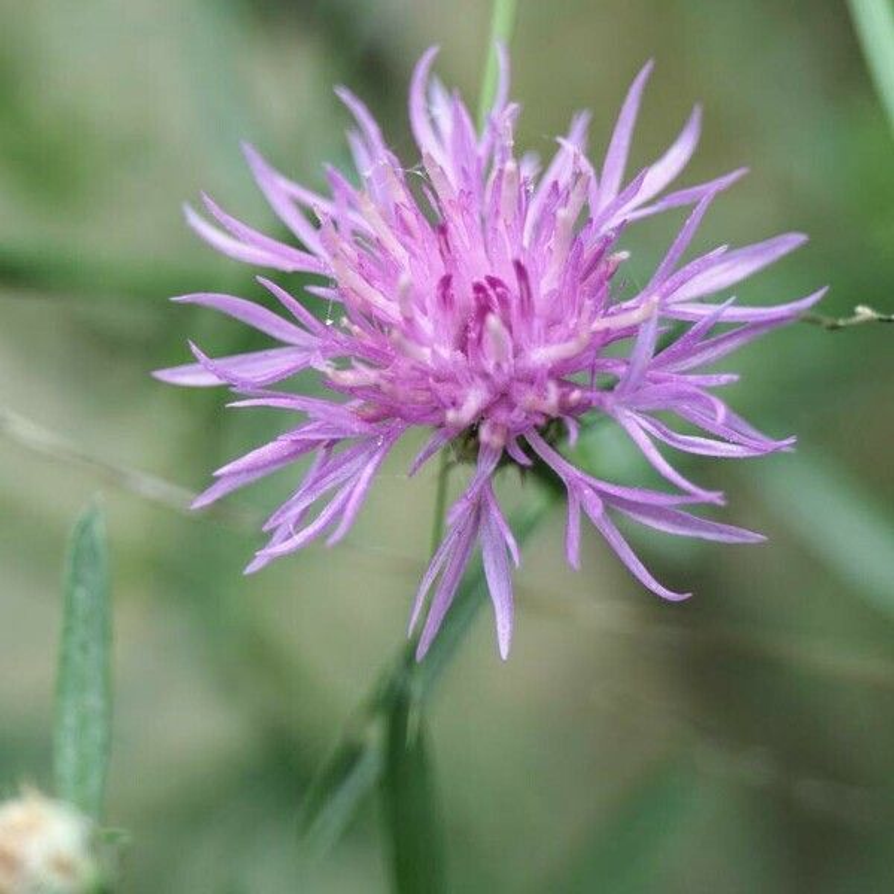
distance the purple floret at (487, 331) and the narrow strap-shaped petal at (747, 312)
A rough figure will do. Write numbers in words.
one centimetre
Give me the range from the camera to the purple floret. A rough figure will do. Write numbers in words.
eight centimetres
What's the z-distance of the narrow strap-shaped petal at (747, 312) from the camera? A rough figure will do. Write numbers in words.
nine centimetres
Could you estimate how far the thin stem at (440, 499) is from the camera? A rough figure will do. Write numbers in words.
nine centimetres
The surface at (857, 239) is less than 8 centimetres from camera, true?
no
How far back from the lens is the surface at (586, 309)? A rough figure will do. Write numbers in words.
eight centimetres
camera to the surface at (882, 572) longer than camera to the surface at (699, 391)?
yes
